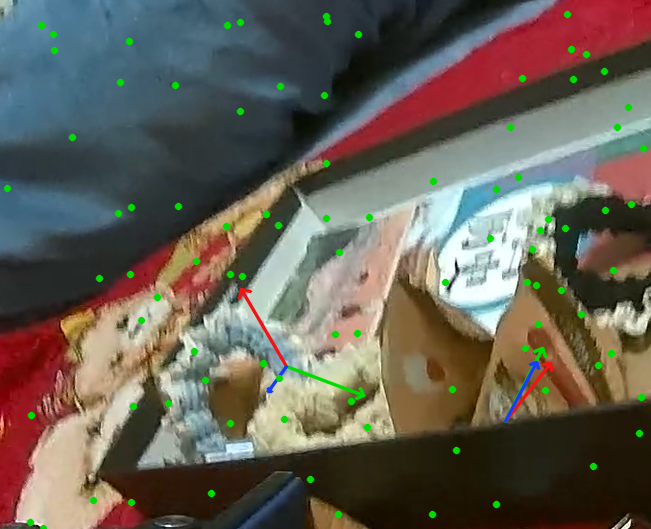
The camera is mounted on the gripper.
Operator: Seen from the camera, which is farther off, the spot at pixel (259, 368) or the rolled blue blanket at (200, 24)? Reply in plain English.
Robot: The rolled blue blanket at (200, 24), I'd say.
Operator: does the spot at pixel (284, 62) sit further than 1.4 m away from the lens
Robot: no
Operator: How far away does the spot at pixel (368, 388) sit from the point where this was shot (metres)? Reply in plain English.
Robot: Close to 0.257 m.
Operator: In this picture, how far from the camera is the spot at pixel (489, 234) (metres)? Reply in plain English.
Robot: Somewhere near 0.307 m.
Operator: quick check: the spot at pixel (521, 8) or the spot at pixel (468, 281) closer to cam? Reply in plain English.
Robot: the spot at pixel (468, 281)
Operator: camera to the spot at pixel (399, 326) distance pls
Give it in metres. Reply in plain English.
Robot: The camera is 0.207 m from the spot at pixel (399, 326).
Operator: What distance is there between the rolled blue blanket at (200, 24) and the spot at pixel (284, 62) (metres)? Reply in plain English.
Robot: It comes to 0.088 m.
